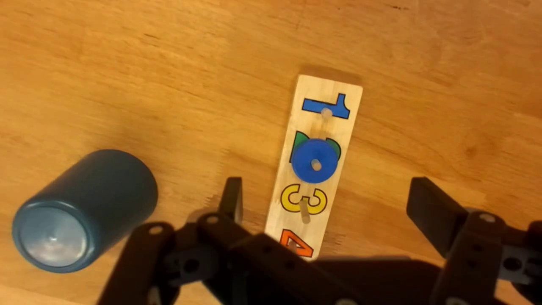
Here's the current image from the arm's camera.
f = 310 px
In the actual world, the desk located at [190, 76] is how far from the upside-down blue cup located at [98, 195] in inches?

About 4.6 inches

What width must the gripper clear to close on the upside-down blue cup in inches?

About 2.4 inches

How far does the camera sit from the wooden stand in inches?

About 10.4 inches

